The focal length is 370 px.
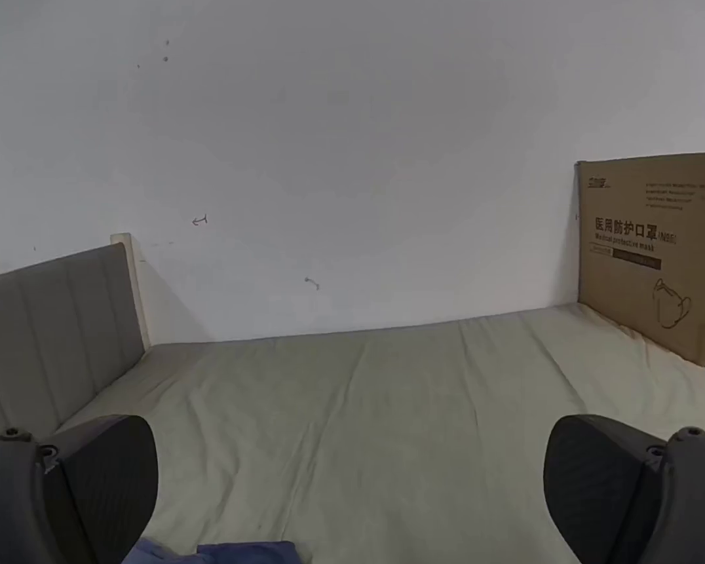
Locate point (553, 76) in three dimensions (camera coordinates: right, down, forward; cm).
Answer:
(68.0, -67.3, 99.9)

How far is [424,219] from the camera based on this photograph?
1114 millimetres

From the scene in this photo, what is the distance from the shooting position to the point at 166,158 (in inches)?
40.68

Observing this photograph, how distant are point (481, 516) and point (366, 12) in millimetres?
1260

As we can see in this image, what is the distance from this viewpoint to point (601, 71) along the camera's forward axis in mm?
985

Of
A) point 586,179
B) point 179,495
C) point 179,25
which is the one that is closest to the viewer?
point 179,495

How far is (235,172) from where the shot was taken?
1.057 m

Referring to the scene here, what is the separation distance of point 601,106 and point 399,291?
38.46 inches

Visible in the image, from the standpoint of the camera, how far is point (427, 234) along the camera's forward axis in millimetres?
1125

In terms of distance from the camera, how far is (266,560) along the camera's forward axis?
1.203 ft

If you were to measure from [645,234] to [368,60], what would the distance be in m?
0.953

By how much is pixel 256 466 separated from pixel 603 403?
0.649 meters

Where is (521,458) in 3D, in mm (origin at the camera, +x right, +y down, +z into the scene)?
(266, 286, 516)

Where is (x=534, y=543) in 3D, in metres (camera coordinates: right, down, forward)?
(0.221, 0.327, 0.353)

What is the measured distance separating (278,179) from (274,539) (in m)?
0.928

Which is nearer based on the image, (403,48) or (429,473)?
(429,473)

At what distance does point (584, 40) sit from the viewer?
0.956m

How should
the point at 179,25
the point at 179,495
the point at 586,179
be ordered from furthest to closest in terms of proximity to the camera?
the point at 586,179 > the point at 179,25 > the point at 179,495

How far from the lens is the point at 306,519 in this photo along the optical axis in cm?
44.7

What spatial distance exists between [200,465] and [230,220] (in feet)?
2.428

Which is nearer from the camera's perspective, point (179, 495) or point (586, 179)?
point (179, 495)

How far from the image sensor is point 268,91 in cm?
100.1
